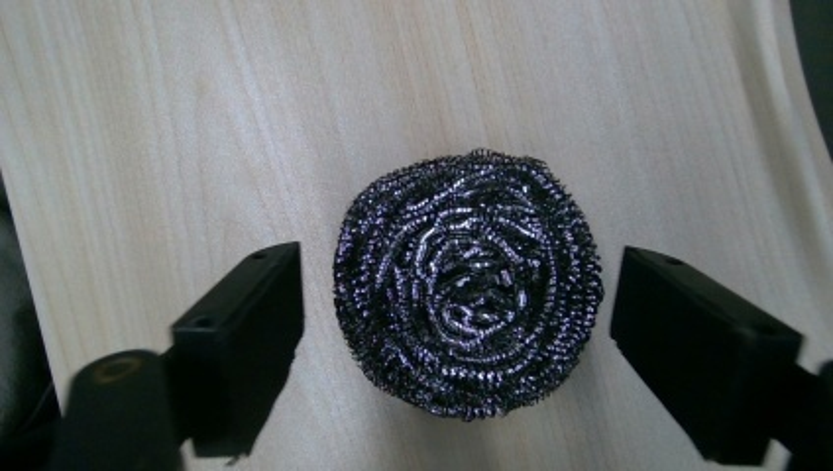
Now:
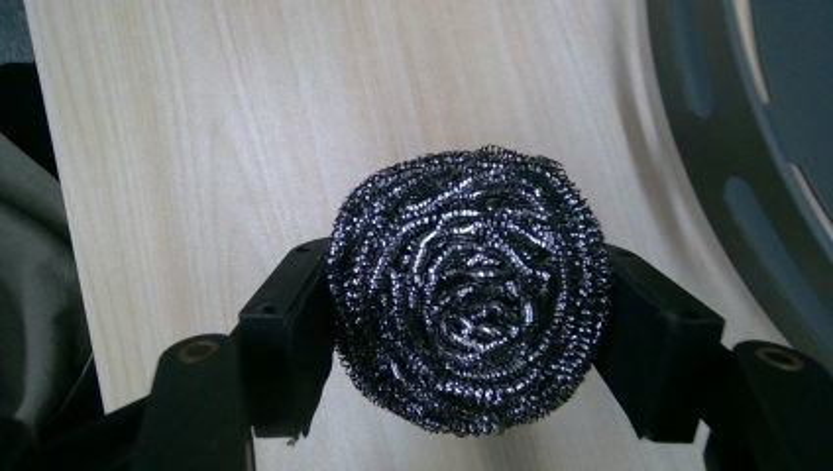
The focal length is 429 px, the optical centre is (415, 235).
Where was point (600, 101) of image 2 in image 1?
[713, 52]
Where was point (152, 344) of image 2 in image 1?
hidden
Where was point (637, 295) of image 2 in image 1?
on the gripper
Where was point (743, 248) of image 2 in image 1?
out of view
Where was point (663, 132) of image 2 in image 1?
[797, 94]
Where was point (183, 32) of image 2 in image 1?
out of view
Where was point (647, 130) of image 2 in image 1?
[776, 91]
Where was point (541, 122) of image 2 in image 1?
[634, 80]
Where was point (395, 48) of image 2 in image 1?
out of view
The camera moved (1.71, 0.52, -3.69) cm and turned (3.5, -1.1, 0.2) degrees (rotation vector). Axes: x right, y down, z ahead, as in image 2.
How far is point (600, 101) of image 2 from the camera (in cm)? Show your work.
Same point in image 1: (713, 52)
Lens distortion: small
With the camera's turn undone = (713, 52) rotated by (-3.5, 1.1, -0.2) degrees = (717, 79)
Parallax in x = 717 - 600 = 117 px
Pixels from centre = 717 - 415 = 302 px
Depth = (focal length · move right - pixels from centre · move ahead) / parallax = (429 · 1.71 - 302 · (-3.69)) / 117 = (733.59 - (-1114.38)) / 117 = 1847.97 / 117 = 15.8 cm
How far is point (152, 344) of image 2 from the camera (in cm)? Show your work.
Same point in image 1: hidden, so can't triangulate
Depth by eye ≈ 16.6 cm
